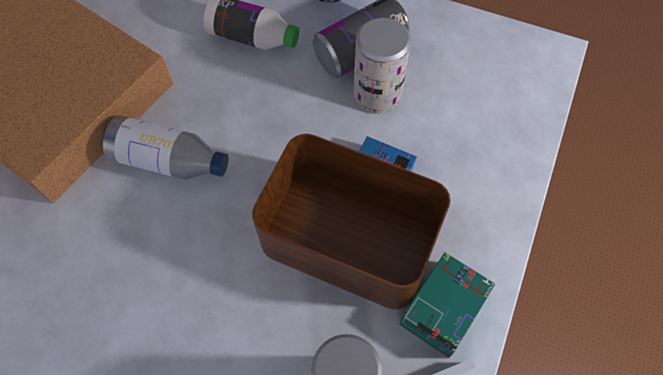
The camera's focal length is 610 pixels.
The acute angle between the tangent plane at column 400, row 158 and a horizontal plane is 0°.
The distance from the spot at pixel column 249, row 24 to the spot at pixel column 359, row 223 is 31.3 cm.
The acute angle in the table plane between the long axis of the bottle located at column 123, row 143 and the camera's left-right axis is 16°.
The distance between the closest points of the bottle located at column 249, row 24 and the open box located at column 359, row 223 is 17.9 cm.
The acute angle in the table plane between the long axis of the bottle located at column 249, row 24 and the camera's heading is 70°.
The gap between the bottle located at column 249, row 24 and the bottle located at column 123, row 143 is 16.3 cm.
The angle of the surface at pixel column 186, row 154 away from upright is 56°.
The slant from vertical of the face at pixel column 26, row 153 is 90°.
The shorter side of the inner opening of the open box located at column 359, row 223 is 12.7 cm.
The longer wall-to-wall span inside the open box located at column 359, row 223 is 19.2 cm.
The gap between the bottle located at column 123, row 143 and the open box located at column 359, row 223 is 7.6 cm.
